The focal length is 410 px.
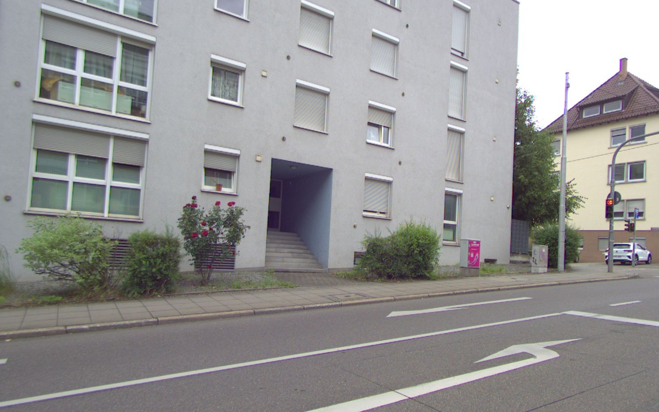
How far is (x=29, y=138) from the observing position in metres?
10.1

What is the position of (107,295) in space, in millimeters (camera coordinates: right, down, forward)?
(-4792, 1862, 8532)

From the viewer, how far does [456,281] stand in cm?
1270

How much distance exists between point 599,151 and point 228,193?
115ft

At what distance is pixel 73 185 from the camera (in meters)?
10.7

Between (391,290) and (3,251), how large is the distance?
30.7ft

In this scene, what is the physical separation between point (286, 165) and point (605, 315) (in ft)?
35.4

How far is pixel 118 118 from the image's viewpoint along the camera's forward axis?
11.2 m

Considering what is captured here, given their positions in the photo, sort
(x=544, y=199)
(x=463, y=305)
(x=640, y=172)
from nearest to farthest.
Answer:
(x=463, y=305)
(x=544, y=199)
(x=640, y=172)

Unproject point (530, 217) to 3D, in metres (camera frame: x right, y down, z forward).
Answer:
(11.12, 0.61, 23.38)

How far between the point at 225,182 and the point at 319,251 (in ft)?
14.2

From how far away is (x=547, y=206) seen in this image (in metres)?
22.1

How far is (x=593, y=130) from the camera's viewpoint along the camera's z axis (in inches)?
1451

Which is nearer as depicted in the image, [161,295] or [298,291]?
[161,295]

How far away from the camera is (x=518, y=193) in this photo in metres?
21.8

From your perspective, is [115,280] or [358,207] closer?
[115,280]

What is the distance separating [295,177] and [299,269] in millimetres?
4480

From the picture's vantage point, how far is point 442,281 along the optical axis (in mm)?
12710

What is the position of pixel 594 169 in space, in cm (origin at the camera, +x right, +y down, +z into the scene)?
(2256, -293, 3638)

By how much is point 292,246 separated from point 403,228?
4311 mm

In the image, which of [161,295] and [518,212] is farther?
[518,212]

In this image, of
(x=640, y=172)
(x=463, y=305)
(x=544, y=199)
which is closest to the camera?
(x=463, y=305)

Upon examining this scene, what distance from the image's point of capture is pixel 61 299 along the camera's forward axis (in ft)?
26.3
